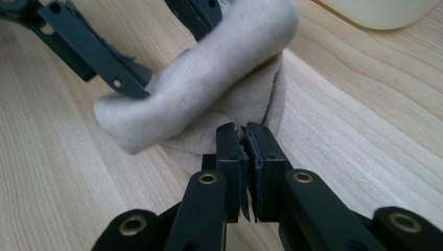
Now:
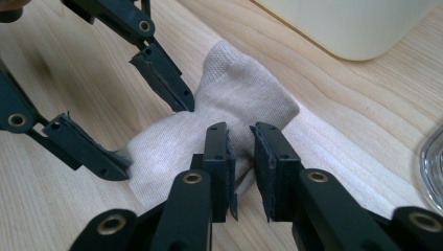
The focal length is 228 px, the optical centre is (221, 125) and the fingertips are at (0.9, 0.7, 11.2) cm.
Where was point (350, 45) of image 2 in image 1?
[375, 14]
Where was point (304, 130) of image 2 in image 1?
[324, 102]
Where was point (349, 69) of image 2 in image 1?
[374, 39]
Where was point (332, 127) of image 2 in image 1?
[356, 99]
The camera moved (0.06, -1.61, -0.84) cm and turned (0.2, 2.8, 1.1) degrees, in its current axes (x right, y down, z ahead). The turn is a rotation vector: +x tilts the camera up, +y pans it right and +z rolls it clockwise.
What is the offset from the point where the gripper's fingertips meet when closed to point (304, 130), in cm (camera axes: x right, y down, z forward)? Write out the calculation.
Same point in image 1: (324, 102)
Lens distortion: small
Corrected for the turn = (324, 102) rotated by (-0.2, -2.8, -1.1) degrees = (310, 101)
Parallax in y = 101 - 130 = -29 px
Pixels from centre = 101 - 125 = -24 px
Depth = (focal length · move down - pixels from centre · move ahead) / parallax = (228 · (-1.61) - (-24) · (-0.84)) / (-29) = (-367.08 - 20.16) / (-29) = -387.24 / (-29) = 13.4 cm
Right of the camera = (x - centre x) · depth / focal length = (304 - 221) · 13.4 / 228 = 4.9 cm
Down from the camera = (y - centre y) · depth / focal length = (130 - 125) · 13.4 / 228 = 0.3 cm
Offset = (right, down, depth) - fingertips = (4.9, 0.3, 13.4) - (0.9, 0.7, 11.2) = (4.0, -0.4, 2.2) cm
Would closing now pinch that exact spot? no
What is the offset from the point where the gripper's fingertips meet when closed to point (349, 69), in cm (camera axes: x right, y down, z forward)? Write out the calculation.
Same point in image 1: (374, 39)
Lens distortion: small
Corrected for the turn = (374, 39) rotated by (-0.2, -2.8, -1.1) degrees = (357, 40)
Parallax in y = 40 - 69 = -29 px
Pixels from centre = 40 - 125 = -85 px
Depth = (focal length · move down - pixels from centre · move ahead) / parallax = (228 · (-1.61) - (-85) · (-0.84)) / (-29) = (-367.08 - 71.4) / (-29) = -438.48 / (-29) = 15.1 cm
Right of the camera = (x - centre x) · depth / focal length = (349 - 221) · 15.1 / 228 = 8.5 cm
Down from the camera = (y - centre y) · depth / focal length = (69 - 125) · 15.1 / 228 = -3.7 cm
Offset = (right, down, depth) - fingertips = (8.5, -3.7, 15.1) - (0.9, 0.7, 11.2) = (7.6, -4.4, 3.9) cm
Would closing now pinch that exact spot? no
